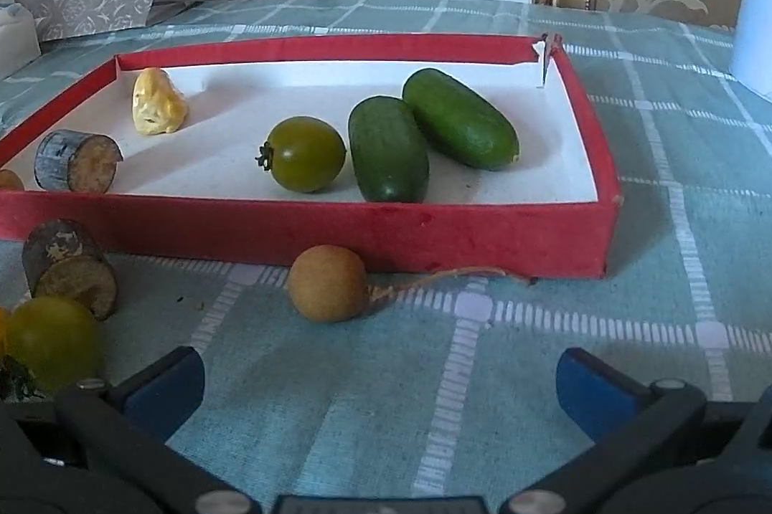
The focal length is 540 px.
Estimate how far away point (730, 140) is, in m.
0.289
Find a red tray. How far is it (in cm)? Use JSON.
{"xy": [280, 226], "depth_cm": 19.2}
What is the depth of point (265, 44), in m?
0.349
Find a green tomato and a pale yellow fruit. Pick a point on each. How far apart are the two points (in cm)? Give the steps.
Green tomato: at (303, 153), depth ≈ 23.2 cm
Pale yellow fruit: at (158, 103), depth ≈ 29.6 cm
Offset in the image plane ≈ 10.7 cm
Depth offset = 29.6 − 23.2 = 6.4 cm
Total distance = √(offset in the image plane² + depth offset²) = √(10.7² + 6.4²) = 12.5 cm
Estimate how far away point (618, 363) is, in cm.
16.1
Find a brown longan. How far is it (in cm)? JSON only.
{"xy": [326, 292], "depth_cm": 17.4}
